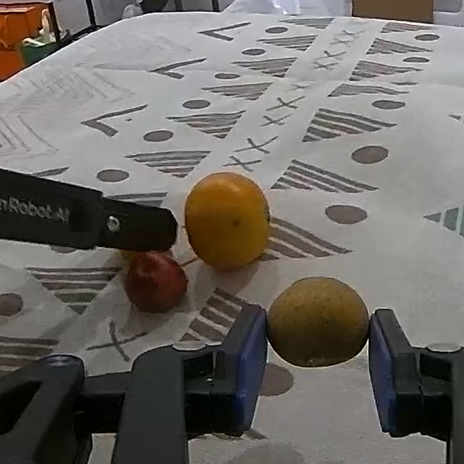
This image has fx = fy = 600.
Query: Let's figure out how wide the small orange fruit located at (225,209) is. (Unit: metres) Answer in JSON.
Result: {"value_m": 0.034}
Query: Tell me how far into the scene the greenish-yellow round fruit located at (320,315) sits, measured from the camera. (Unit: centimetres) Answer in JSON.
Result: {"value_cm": 13.1}
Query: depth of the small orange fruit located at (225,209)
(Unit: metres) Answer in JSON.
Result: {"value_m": 0.236}
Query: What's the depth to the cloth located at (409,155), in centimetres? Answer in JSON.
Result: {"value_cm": 30.5}
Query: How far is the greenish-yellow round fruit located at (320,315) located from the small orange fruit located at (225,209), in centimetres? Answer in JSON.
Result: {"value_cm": 11.3}
